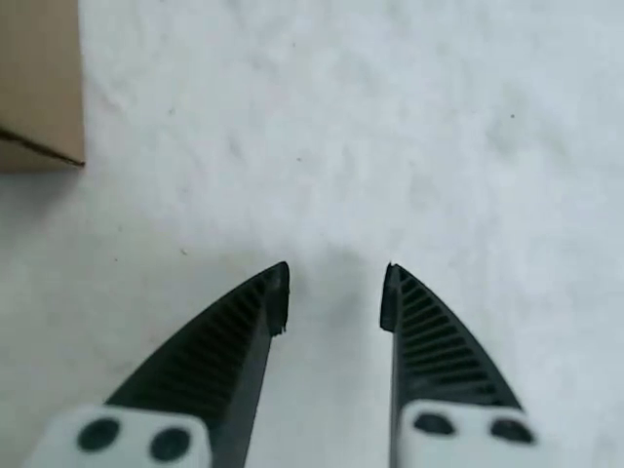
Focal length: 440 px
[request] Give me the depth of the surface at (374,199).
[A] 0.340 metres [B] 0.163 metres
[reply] B
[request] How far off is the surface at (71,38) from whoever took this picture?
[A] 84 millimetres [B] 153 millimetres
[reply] B
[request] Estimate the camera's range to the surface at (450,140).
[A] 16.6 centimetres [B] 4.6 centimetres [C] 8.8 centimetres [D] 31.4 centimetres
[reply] A
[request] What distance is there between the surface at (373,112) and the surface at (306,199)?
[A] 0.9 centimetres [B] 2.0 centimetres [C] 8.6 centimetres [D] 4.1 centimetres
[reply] D
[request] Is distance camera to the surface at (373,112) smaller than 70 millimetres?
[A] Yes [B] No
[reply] B
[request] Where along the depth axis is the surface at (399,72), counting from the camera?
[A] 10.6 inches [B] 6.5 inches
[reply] B
